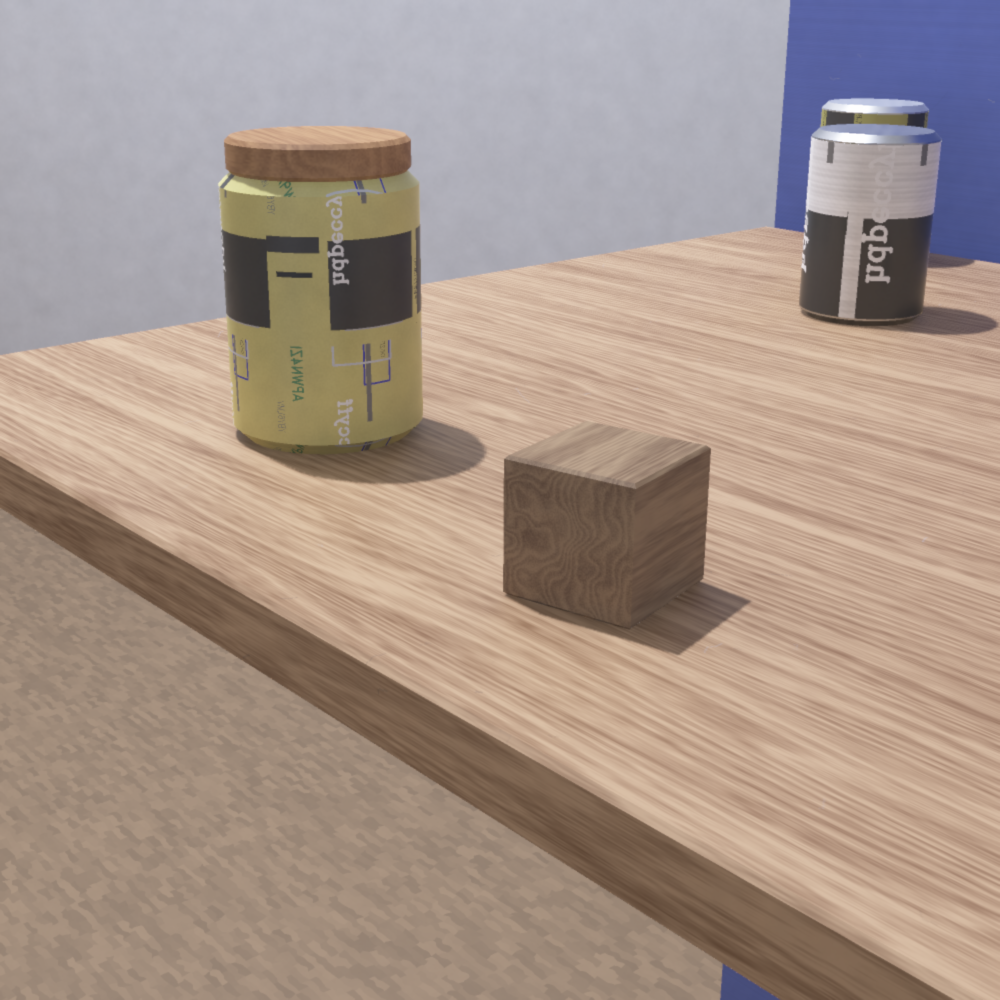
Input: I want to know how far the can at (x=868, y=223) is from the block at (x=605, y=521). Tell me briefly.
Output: I'd say 45.1 cm.
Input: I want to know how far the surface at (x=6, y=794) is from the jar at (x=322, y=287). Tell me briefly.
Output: I'd say 165.7 cm.
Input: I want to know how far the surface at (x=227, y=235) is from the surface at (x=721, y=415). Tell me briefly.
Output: I'd say 24.2 cm.
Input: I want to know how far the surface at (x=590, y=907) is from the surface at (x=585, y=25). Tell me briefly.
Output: I'd say 250.8 cm.
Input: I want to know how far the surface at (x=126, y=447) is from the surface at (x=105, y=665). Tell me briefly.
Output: I'd say 188.2 cm.
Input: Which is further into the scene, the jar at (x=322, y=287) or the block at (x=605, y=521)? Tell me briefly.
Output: It's the jar.
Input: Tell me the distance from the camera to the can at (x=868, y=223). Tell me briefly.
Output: The can at (x=868, y=223) sits about 82.5 cm away.
